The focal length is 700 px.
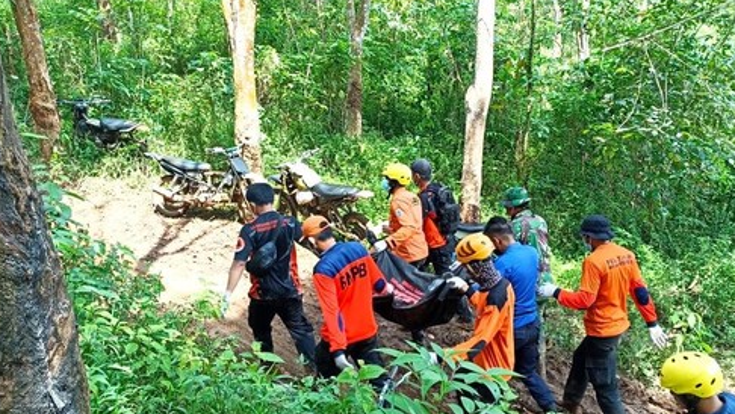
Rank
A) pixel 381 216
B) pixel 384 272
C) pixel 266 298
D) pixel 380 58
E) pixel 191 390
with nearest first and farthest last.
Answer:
1. pixel 191 390
2. pixel 266 298
3. pixel 384 272
4. pixel 381 216
5. pixel 380 58

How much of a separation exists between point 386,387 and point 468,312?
3.72 m

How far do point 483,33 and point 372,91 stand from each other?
4675 millimetres

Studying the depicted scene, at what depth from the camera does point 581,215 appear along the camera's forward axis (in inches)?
407

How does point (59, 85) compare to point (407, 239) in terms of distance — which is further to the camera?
point (59, 85)

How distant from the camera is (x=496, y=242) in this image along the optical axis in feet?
15.2

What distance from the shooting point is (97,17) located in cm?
1174

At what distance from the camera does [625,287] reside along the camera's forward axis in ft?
15.8

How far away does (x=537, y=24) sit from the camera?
11.4 m

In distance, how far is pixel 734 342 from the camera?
736 centimetres

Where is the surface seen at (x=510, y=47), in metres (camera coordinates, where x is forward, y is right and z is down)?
(11.29, 2.32, -2.59)

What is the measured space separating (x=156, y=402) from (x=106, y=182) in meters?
6.60

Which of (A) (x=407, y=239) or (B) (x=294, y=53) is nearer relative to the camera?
(A) (x=407, y=239)

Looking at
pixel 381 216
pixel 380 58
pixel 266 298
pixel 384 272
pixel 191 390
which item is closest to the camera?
pixel 191 390

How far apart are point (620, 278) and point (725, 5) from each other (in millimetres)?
2184

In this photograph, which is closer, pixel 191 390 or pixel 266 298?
pixel 191 390

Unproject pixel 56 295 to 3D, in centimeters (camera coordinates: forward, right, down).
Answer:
(224, -97, 28)

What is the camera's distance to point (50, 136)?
8561 mm

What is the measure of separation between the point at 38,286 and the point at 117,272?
9.35 ft

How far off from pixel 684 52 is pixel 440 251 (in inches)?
169

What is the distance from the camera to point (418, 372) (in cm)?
267

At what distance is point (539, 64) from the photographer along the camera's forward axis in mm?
11222

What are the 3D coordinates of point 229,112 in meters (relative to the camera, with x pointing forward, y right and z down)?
(10.77, -2.08, -1.43)
